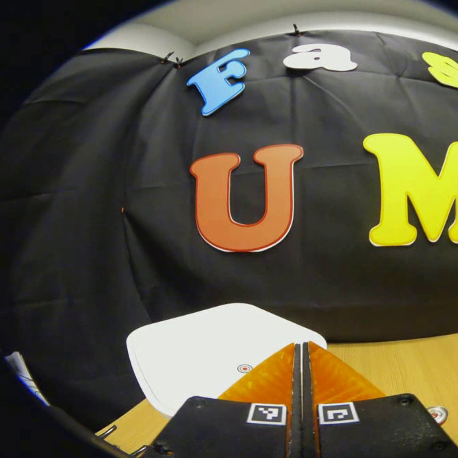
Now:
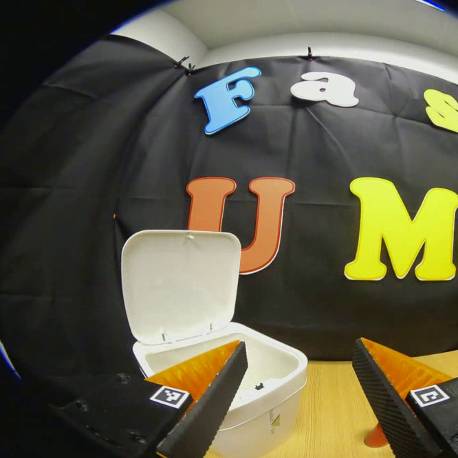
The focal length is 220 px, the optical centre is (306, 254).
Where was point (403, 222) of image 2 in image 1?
[428, 178]
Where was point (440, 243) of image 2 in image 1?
out of view
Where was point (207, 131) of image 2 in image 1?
[204, 112]
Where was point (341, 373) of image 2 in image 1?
[374, 357]
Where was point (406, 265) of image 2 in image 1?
[438, 226]
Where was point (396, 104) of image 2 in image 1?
[396, 65]
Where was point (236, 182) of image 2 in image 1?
[240, 155]
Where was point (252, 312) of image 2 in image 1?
[273, 293]
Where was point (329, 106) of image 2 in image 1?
[326, 72]
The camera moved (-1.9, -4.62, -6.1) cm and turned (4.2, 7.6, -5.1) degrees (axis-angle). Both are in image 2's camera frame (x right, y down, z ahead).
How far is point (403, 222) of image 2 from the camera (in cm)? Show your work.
In image 1: (428, 178)
Lens distortion: too large to triangulate
Depth by eye ~ 53.9 cm
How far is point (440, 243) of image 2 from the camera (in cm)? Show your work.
In image 1: out of view, so can't triangulate
Depth by eye ~ 53.9 cm
